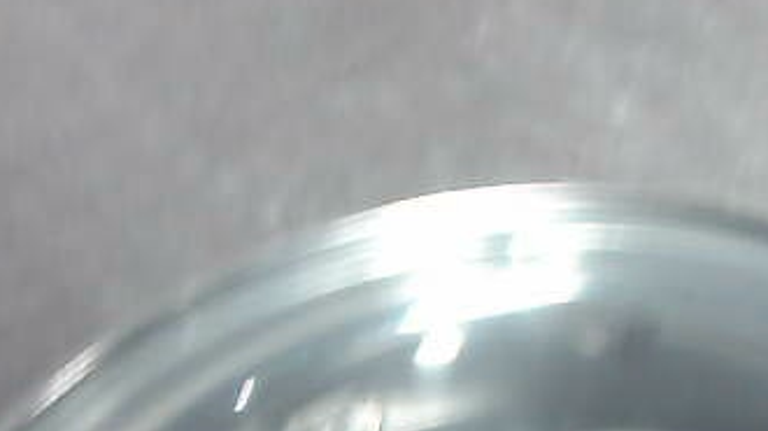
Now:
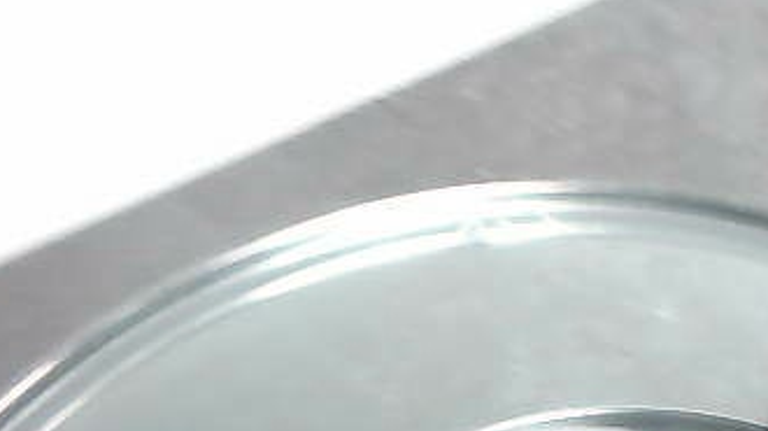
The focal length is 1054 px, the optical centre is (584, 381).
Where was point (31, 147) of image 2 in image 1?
out of view
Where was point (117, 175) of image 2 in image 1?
out of view
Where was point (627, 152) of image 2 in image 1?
out of view
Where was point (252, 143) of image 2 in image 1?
out of view
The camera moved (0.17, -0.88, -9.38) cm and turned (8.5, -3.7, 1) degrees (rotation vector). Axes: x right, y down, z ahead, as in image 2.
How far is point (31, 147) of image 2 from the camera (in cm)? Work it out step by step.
In image 1: out of view, so can't triangulate
Depth ≈ 59.2 cm
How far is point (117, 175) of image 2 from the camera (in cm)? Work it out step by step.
In image 1: out of view, so can't triangulate
Depth ≈ 64.2 cm
